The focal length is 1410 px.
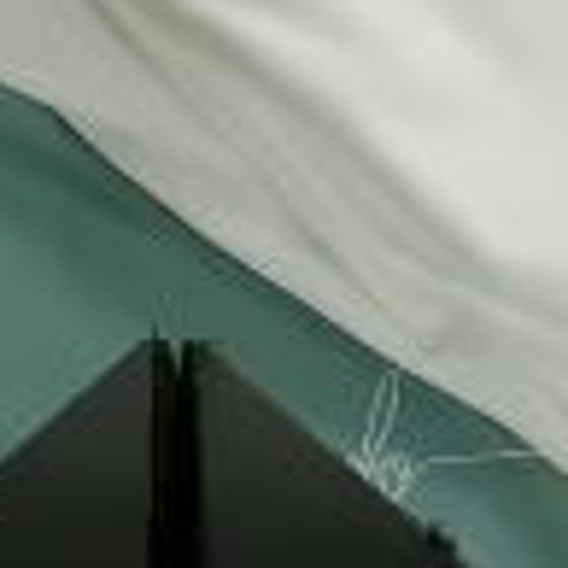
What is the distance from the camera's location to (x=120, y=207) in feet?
1.187

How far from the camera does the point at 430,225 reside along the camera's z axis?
15.06 inches

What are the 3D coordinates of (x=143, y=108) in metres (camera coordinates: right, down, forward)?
(-0.037, -0.046, 0.364)

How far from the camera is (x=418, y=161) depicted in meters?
0.380

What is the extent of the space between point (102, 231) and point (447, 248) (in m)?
0.095

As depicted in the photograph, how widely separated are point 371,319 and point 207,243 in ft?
0.178

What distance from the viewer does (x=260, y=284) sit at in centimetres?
38.4

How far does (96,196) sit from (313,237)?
0.064 m

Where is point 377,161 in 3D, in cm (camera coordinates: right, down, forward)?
(2.5, -3.3, 37.6)

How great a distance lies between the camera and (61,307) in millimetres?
351

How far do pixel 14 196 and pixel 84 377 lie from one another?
0.049m

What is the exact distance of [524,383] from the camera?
41.6 centimetres

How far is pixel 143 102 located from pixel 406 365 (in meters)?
0.108

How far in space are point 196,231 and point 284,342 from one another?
40 millimetres

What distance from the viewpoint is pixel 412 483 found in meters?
0.407

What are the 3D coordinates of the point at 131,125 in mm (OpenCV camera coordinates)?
(-39, -41, 362)

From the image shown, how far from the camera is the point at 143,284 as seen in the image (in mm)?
364

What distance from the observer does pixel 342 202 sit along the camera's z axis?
383mm
